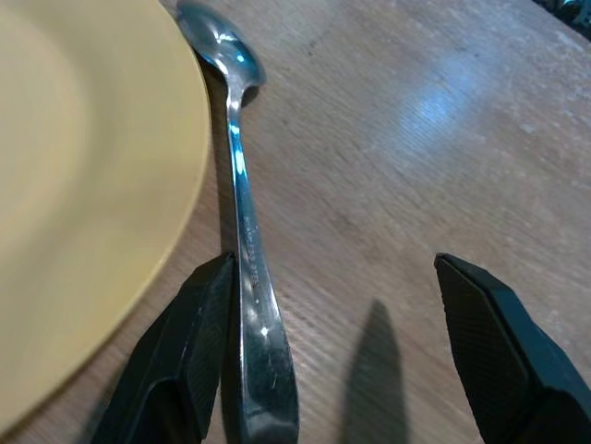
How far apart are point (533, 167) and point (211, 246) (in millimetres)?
150

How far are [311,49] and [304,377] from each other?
13.4 centimetres

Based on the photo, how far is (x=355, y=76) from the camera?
0.542 feet

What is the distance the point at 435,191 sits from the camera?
0.15 metres

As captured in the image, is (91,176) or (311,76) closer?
(91,176)

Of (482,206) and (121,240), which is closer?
(121,240)

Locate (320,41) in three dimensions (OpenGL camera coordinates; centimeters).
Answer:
(1.1, 8.0, -17.0)

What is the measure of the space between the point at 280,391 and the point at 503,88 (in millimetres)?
195

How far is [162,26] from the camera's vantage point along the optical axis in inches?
4.89

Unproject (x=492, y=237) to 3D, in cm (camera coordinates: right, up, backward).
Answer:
(7.7, -0.8, -14.6)

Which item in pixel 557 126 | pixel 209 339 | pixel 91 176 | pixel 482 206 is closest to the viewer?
pixel 209 339

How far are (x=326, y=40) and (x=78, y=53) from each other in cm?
10.2

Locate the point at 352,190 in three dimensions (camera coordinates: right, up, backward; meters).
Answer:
(0.020, 0.010, -0.136)

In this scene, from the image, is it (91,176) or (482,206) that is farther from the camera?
(482,206)

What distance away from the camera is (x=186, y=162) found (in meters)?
0.10

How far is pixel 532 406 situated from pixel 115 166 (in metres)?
0.11

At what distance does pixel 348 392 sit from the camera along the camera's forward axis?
10.2 cm

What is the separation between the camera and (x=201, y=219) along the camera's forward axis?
11.8 cm

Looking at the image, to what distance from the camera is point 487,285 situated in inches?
3.26

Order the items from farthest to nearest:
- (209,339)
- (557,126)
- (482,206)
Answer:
(557,126) > (482,206) > (209,339)

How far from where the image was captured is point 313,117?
0.15 meters

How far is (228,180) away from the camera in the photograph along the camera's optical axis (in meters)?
0.13

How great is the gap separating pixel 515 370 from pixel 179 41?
12.8 centimetres
